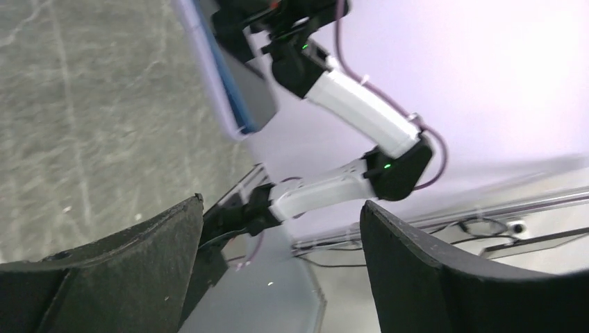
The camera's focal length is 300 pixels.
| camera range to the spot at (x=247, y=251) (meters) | 0.722 |
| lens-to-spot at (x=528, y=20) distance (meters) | 0.675 |
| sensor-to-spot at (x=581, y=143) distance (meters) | 0.765 |
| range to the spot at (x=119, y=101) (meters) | 0.501 |
